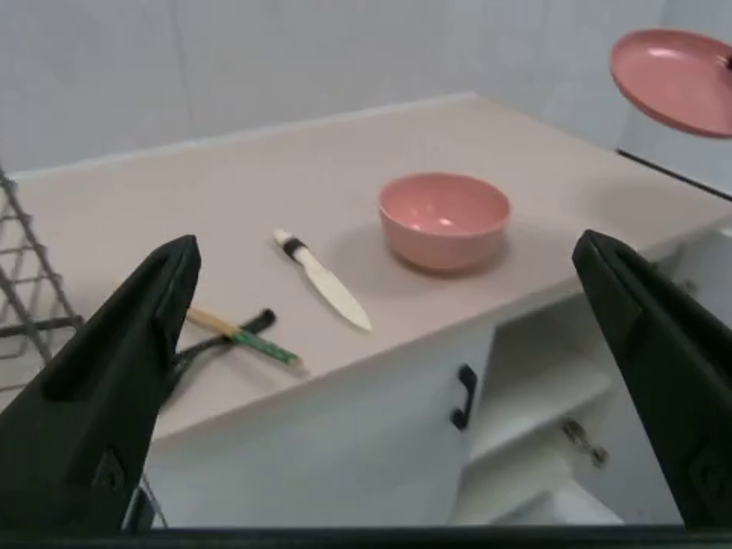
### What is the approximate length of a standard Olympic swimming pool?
A standard Olympic swimming pool is 50 metres long.

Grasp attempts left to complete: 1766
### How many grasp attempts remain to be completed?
1766 grasp attempts

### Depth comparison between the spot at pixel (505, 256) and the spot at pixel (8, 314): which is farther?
The spot at pixel (505, 256).

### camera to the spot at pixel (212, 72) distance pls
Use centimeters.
82.2 cm.

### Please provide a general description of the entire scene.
A pale countertop holds a pink bowl, a cream-coloured knife-shaped utensil with a dark band, and some slender items lying across one another, while part of a wire rack is visible on the left. A shallow pink dish appears at the upper right, and white cabinets with an open shelf area are below the counter. The dark jaws of a gripper frame the view on both sides.

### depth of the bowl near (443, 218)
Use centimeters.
62.8 cm.

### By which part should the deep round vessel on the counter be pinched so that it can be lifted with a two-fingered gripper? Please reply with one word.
Rim

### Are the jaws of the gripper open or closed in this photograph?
The gripper is open, with its two jaws spread wide apart.

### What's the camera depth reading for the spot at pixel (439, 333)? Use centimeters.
49.7 cm.

